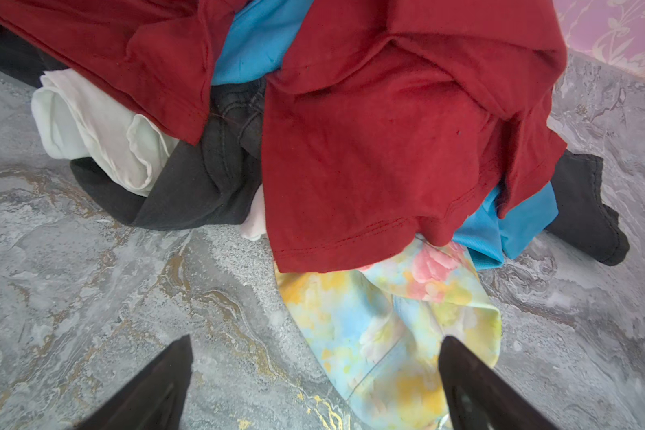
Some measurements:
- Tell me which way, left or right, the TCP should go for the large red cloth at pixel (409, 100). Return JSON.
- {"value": "right"}
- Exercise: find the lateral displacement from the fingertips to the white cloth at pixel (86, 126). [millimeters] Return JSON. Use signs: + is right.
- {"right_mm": -136}
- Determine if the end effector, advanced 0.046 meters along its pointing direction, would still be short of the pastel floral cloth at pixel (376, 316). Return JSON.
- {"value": true}
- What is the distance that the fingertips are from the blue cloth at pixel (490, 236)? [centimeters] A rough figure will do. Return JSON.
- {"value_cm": 22}
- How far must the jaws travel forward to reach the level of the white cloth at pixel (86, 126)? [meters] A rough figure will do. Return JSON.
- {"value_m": 0.11}
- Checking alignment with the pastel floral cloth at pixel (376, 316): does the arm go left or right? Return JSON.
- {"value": "right"}
